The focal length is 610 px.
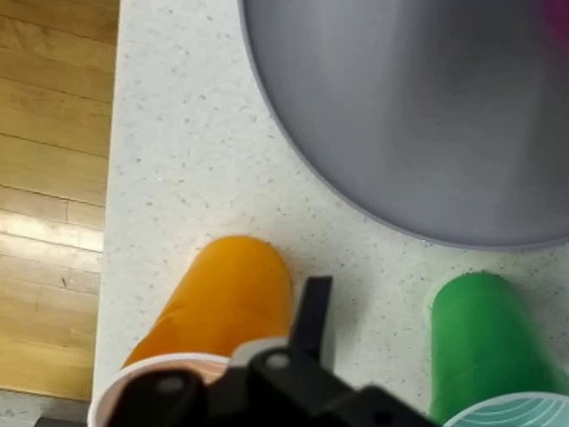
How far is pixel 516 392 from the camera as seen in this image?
0.252m

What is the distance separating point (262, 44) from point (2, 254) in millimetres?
1294

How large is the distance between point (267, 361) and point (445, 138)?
0.733 feet

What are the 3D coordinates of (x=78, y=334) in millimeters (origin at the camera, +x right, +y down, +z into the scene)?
(-476, 285, 1531)

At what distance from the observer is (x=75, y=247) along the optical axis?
1.412 meters

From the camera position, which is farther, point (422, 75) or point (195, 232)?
point (195, 232)

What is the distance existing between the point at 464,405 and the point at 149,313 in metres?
0.208

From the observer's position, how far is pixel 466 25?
284mm

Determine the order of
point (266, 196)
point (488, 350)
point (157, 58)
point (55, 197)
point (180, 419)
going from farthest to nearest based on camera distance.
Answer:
point (55, 197) → point (266, 196) → point (157, 58) → point (488, 350) → point (180, 419)

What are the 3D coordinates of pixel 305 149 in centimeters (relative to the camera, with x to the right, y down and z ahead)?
(1.1, -3.3, 32.3)

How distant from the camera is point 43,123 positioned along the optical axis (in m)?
1.280

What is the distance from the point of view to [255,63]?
0.980ft

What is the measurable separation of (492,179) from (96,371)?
10.95 inches

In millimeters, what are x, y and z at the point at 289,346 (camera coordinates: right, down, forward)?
(1, 26, 123)

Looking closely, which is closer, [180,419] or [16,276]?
[180,419]

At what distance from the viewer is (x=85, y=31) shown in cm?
118.4

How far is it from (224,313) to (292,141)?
91 millimetres

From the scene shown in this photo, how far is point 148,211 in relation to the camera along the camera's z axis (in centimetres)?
35.8

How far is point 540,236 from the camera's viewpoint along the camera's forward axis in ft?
1.070

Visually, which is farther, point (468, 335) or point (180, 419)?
point (468, 335)

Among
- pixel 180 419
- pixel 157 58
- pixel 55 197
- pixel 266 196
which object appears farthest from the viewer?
pixel 55 197

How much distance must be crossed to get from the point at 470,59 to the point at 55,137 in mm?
1134

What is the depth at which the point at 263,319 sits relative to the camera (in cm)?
29.9
